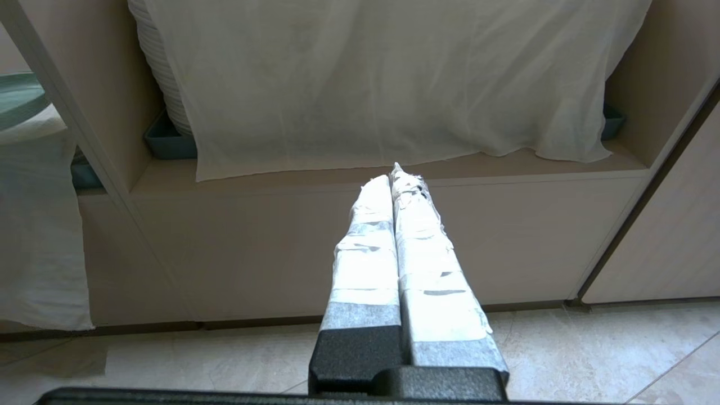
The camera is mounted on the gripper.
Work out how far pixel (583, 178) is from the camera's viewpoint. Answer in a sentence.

Relative to the camera, pixel (583, 178) sits at a depth of 57.7 centimetres.

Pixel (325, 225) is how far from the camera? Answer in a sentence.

Looking through the camera, pixel (325, 225) is about 61.3 centimetres away.

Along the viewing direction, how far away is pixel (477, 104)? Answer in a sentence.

The distance from the camera to pixel (477, 104) is 57.3 centimetres.

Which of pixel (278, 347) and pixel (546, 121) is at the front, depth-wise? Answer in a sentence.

Comparing pixel (278, 347) and pixel (546, 121), the smaller distance from the camera belongs to pixel (546, 121).

